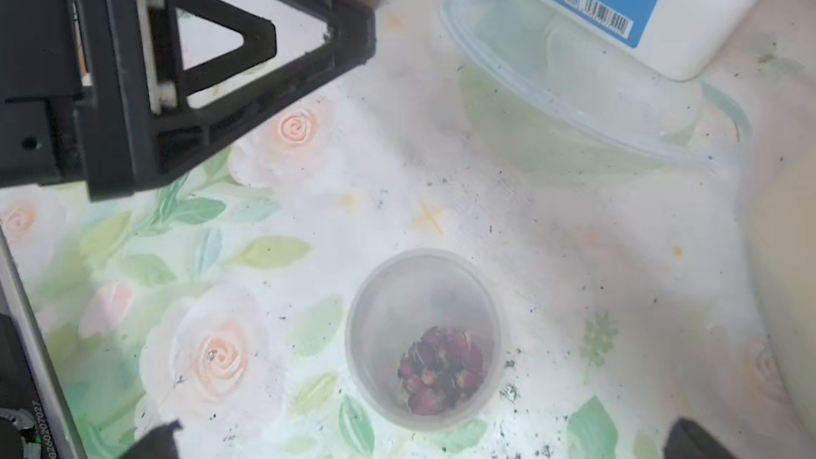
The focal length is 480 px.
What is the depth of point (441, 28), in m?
0.434
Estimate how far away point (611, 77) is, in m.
0.400
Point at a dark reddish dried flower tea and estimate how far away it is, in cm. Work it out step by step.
Pixel: (441, 371)
Edge pixels: (406, 392), (476, 345)
Span in pixels = sqrt((476 - 406)^2 + (392 - 345)^2) = 84 px
Actual span: about 5.4 cm
Depth = focal length * actual span / span in pixels = 480 * 5.4 / 84 = 30.9 cm
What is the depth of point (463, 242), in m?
0.354
